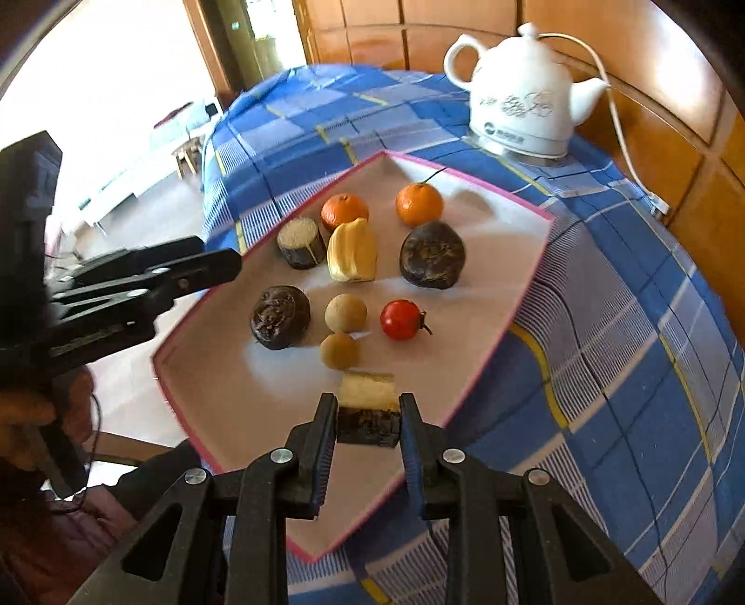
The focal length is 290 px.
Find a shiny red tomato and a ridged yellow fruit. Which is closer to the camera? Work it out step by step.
Shiny red tomato: at (401, 319), depth ~ 17.1 cm
Ridged yellow fruit: at (353, 250), depth ~ 19.9 cm
Compare the depths: 17.1 < 19.9
Closer: shiny red tomato
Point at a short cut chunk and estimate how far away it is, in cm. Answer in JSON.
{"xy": [369, 410], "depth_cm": 11.0}
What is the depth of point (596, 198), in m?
0.238
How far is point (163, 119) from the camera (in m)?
1.357
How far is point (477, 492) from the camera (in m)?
0.061
